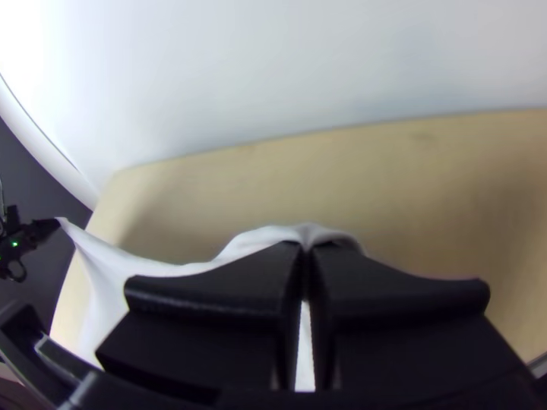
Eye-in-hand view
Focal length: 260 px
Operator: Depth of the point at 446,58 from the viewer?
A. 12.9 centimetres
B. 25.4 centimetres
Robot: B
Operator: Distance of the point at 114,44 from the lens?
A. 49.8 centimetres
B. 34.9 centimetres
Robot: B
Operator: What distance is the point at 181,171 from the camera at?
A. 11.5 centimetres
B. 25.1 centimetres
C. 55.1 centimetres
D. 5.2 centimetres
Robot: C
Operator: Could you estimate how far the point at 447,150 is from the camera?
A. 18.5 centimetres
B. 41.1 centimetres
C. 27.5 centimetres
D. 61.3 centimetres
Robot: C
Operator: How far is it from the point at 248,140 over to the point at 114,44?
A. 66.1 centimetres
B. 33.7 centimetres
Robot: B
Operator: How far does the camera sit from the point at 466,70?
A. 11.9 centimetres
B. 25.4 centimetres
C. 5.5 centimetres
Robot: B
